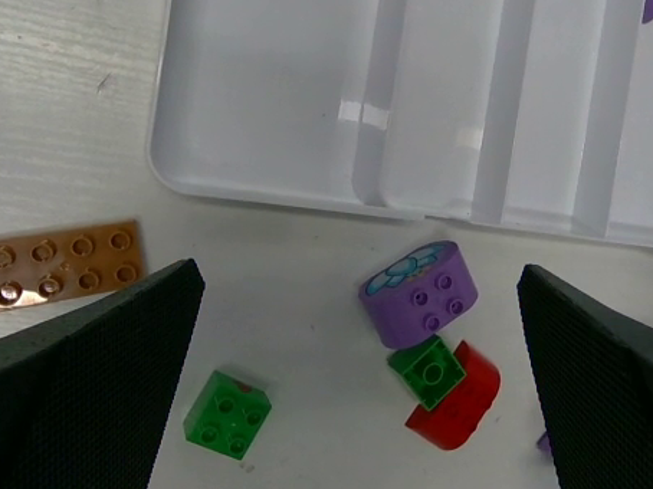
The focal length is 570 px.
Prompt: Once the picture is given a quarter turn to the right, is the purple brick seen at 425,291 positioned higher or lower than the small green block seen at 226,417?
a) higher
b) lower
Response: b

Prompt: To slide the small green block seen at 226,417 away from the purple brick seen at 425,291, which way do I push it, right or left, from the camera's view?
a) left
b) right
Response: a

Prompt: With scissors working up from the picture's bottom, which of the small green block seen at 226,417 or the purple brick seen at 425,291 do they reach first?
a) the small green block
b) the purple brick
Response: a

